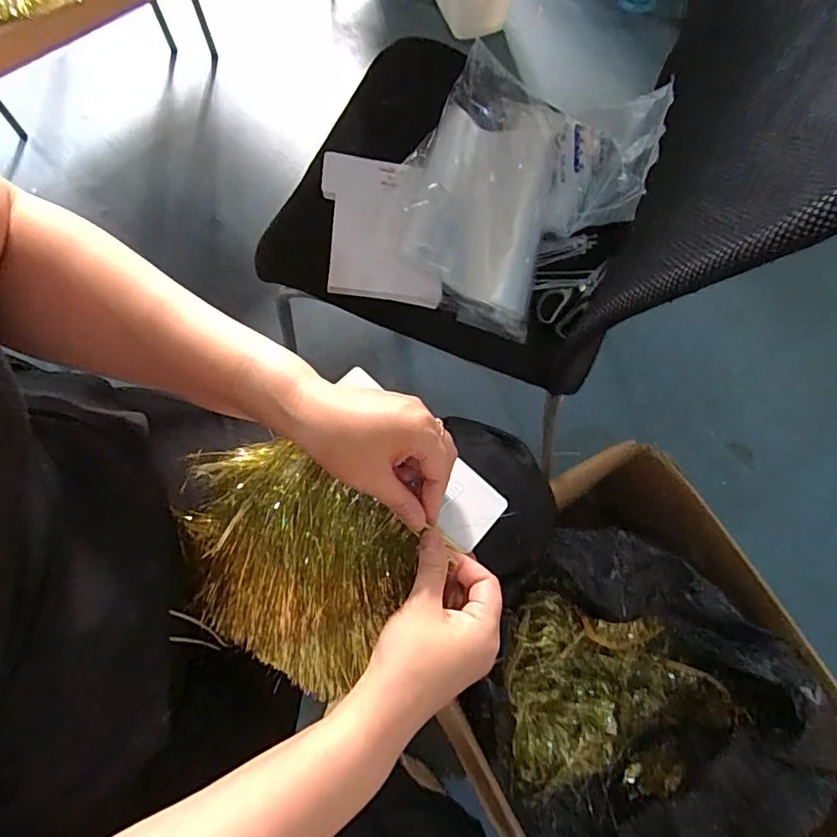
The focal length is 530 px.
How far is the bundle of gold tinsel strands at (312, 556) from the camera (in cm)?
40.1
